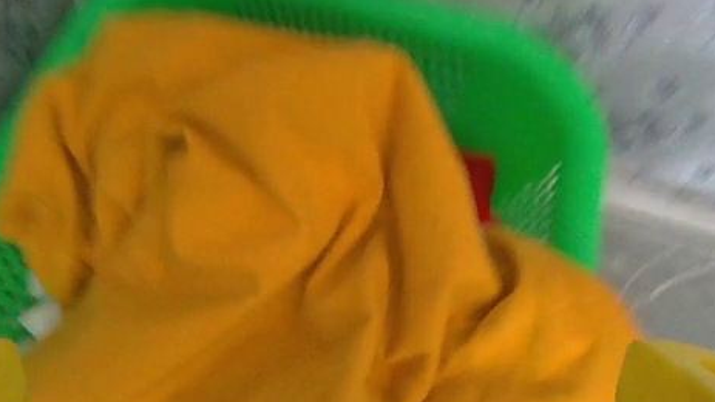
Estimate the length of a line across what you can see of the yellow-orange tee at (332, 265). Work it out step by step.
True size ~ 22.4 cm
Edges: (30, 265), (569, 265)
Size in pixels = 569 - 30 = 539 px
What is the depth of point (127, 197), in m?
0.245
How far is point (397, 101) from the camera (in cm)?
24.4
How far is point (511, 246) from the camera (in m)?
0.238
